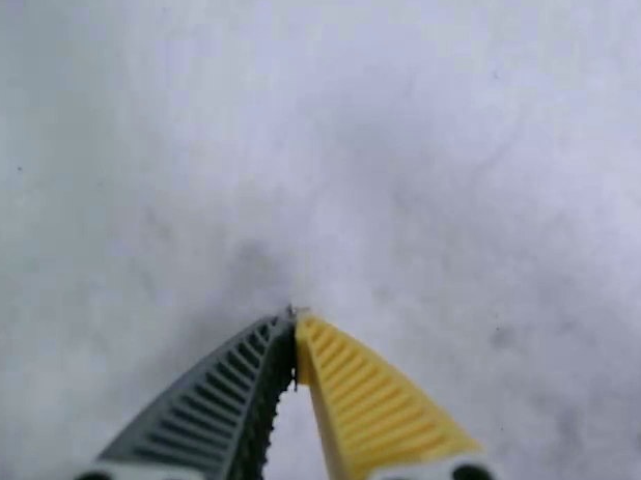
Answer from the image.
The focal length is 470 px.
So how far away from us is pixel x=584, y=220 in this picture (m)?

Somewhere near 0.141 m.

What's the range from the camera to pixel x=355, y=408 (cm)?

Maybe 9.4 cm.

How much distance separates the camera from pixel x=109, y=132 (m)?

Roughly 0.142 m.

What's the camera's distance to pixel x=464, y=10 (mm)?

143 mm from the camera.

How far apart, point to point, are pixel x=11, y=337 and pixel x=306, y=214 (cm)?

The distance is about 9.5 cm.

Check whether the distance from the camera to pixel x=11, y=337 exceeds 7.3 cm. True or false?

True.

